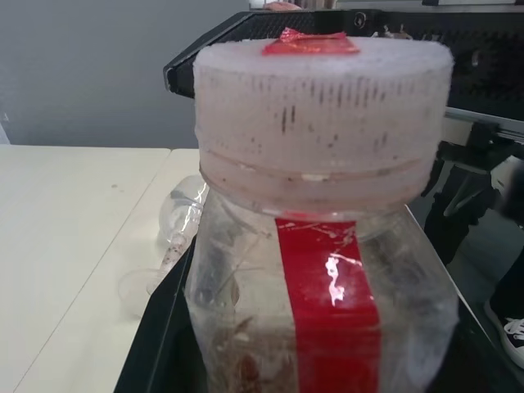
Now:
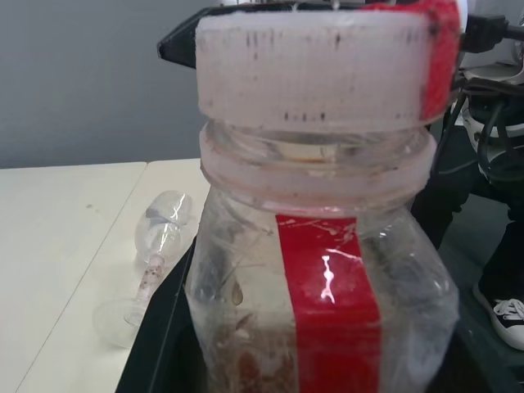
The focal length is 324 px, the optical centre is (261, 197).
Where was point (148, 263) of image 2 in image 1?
[171, 242]
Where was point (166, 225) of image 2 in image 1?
[190, 207]
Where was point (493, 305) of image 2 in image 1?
[504, 324]
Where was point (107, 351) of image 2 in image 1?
[126, 320]
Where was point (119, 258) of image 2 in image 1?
[142, 236]
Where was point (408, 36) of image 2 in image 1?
moved
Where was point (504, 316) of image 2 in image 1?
[515, 335]
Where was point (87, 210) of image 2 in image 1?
[112, 188]
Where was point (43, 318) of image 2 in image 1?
[69, 285]
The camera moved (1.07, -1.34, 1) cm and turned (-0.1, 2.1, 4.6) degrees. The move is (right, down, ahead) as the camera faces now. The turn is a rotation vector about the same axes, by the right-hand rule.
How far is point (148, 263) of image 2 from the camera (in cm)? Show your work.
Same point in image 1: (171, 242)
Lens distortion: small
Corrected for the turn = (171, 242) rotated by (0.1, -2.1, -4.6) degrees = (162, 250)
Disparity in x = 162 - 148 = 14 px
Pixels from centre = 162 - 261 = -99 px
Depth = (focal length * move right - pixels from centre * move ahead) / disparity = (324 * 1.07 - (-99) * 1) / 14 = (346.68 - (-99)) / 14 = 445.68 / 14 = 31.8 cm
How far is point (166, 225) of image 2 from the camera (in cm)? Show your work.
Same point in image 1: (190, 207)
Lens distortion: small
Corrected for the turn = (190, 207) rotated by (0.1, -2.1, -4.6) degrees = (178, 213)
Disparity in x = 178 - 166 = 12 px
Pixels from centre = 178 - 261 = -83 px
Depth = (focal length * move right - pixels from centre * move ahead) / disparity = (324 * 1.07 - (-83) * 1) / 12 = (346.68 - (-83)) / 12 = 429.68 / 12 = 35.8 cm
